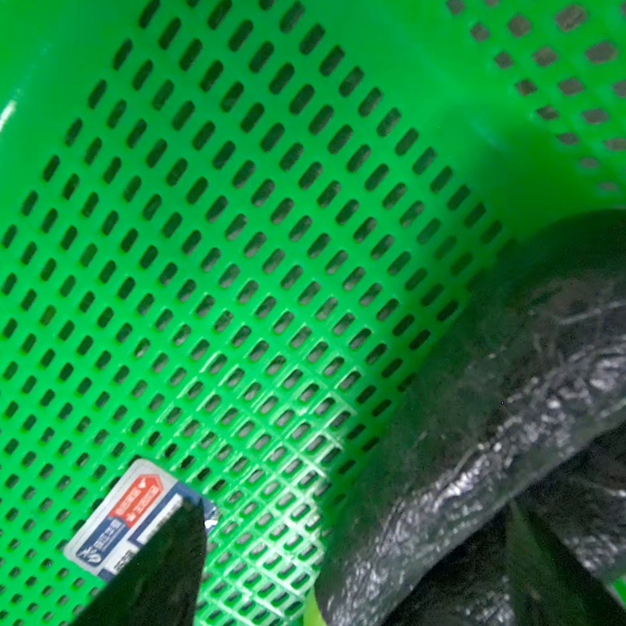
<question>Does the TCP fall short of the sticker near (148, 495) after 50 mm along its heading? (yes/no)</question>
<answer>no</answer>
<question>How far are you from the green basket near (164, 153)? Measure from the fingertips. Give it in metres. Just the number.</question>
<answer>0.098</answer>
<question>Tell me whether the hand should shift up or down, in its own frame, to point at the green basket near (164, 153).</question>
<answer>up</answer>
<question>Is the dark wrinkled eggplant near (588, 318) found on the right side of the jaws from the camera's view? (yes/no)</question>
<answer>yes</answer>
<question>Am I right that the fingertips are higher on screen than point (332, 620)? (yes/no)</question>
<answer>yes</answer>
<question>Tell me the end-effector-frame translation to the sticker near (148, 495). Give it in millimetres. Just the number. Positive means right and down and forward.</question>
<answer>(-72, 36, 36)</answer>
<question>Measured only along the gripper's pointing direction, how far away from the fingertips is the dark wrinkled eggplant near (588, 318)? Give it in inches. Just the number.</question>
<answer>0.5</answer>
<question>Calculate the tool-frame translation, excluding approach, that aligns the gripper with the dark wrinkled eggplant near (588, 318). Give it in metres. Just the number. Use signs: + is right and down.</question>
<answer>(0.046, -0.043)</answer>
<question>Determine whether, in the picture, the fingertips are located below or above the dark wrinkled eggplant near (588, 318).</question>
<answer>below</answer>
